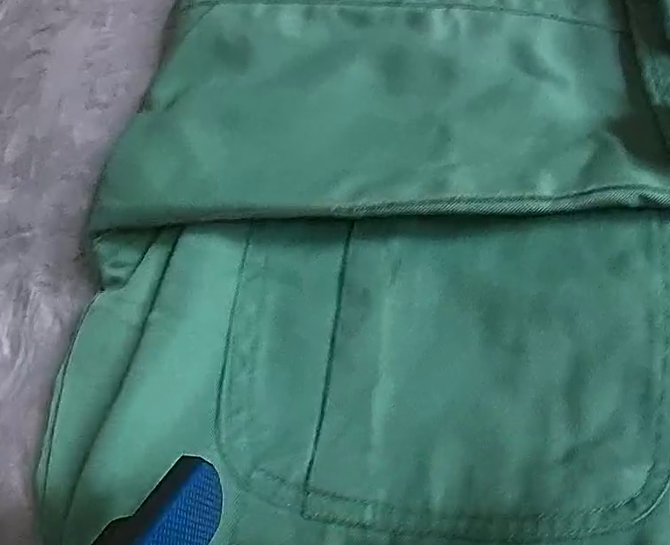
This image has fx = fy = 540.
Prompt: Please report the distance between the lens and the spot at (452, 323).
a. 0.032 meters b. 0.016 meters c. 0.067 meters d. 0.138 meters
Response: d

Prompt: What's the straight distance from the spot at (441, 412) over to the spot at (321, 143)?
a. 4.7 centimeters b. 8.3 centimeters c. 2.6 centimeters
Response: b

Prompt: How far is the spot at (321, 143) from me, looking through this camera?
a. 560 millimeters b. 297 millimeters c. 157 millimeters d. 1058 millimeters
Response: c

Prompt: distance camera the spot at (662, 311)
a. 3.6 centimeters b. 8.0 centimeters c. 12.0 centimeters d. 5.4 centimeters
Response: c

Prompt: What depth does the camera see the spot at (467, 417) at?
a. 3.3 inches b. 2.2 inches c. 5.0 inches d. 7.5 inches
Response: c

